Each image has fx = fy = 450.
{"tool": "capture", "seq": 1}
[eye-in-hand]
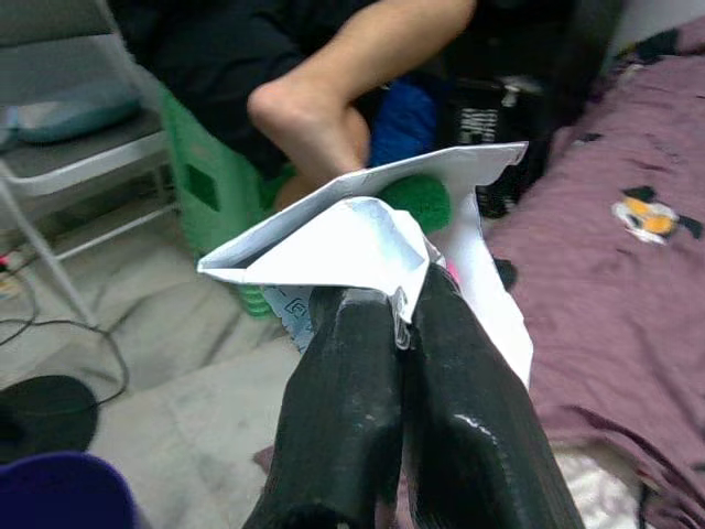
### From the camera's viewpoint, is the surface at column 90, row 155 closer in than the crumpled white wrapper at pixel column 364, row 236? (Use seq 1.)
nope

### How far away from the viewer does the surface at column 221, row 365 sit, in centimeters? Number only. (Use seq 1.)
100.9

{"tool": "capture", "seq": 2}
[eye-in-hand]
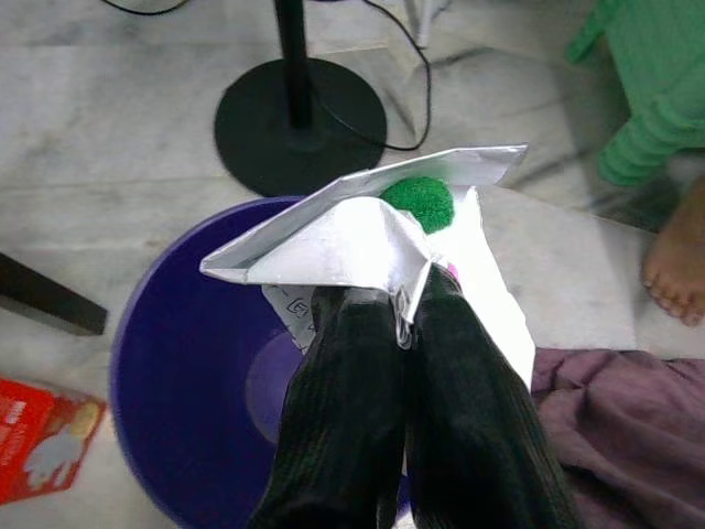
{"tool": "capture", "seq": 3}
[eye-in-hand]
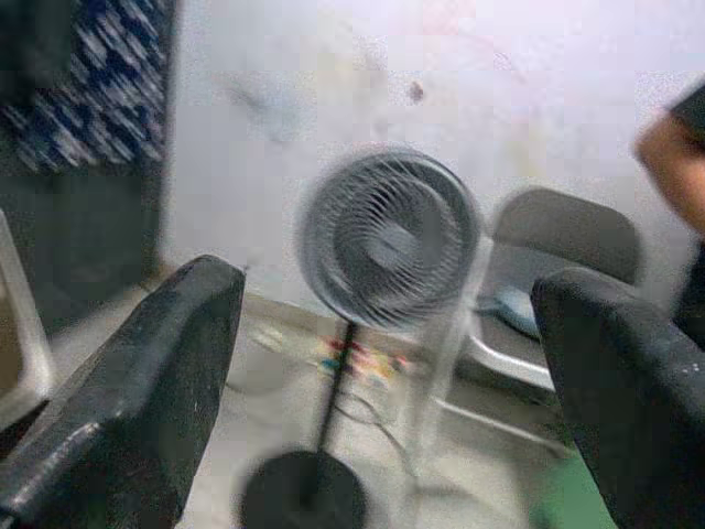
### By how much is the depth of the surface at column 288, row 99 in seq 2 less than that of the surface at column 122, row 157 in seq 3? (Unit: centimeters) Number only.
43.6

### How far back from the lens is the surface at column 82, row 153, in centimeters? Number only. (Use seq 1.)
97.0

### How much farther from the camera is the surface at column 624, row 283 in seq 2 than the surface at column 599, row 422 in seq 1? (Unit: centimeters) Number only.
35.5

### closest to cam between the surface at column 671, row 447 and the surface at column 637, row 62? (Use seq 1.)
surface at column 671, row 447

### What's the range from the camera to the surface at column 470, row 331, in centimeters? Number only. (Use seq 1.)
6.6

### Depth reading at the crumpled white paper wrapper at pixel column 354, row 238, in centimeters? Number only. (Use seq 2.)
8.4

